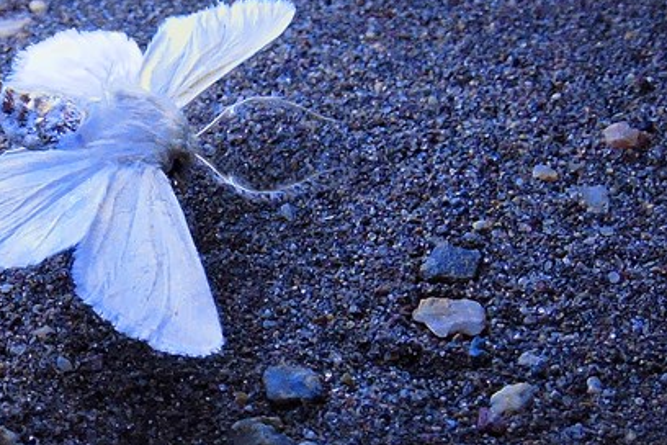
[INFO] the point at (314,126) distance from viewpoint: 21.3 centimeters
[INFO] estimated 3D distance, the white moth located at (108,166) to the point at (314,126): 3.3 centimeters
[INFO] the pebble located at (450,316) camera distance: 18.8 centimeters
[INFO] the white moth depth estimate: 18.8 centimeters
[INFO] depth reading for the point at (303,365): 18.5 centimeters
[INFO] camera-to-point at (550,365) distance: 18.3 centimeters
